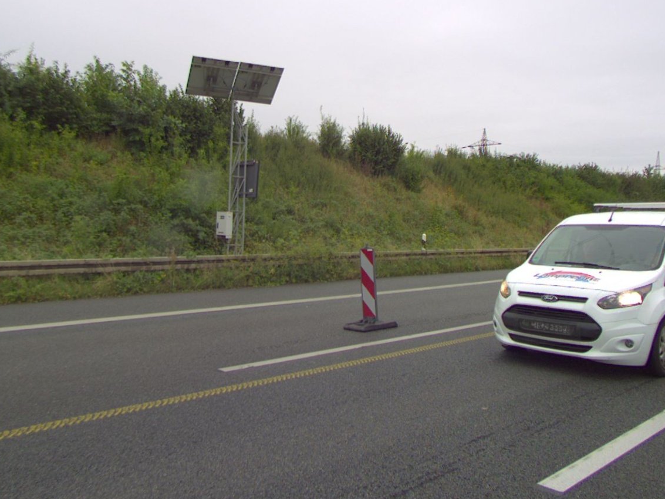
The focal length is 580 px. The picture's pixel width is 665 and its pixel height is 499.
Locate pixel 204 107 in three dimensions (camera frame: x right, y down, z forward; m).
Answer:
(-5.60, -5.98, 24.90)

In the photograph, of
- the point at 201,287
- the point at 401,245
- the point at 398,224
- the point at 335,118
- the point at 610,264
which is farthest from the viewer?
the point at 335,118

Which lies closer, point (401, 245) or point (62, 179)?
point (62, 179)

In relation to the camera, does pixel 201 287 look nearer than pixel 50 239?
Yes

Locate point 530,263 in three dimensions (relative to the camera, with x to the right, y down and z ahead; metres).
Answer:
(2.47, 0.16, 7.55)

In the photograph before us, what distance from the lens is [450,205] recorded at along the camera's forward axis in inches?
1345

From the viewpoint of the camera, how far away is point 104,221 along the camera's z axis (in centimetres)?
1629

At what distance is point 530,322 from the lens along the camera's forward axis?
6628 millimetres

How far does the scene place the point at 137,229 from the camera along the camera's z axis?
17385mm

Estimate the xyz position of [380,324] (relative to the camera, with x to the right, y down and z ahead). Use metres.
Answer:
(0.70, 1.07, 8.84)

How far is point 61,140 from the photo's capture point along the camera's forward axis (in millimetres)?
17673

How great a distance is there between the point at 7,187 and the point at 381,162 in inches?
848

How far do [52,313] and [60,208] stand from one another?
773 centimetres

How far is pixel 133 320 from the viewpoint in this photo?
9026mm

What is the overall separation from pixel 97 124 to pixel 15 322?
15.2 metres

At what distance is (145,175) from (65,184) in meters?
2.78

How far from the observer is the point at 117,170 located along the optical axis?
1826 centimetres

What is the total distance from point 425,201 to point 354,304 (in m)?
21.6

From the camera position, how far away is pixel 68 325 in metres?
8.39

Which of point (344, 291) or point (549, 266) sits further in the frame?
point (344, 291)

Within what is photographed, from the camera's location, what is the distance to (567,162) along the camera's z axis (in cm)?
5211

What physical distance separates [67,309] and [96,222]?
696 centimetres

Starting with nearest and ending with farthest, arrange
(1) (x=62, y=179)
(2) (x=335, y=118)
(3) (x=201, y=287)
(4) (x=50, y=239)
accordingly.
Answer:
1. (3) (x=201, y=287)
2. (4) (x=50, y=239)
3. (1) (x=62, y=179)
4. (2) (x=335, y=118)
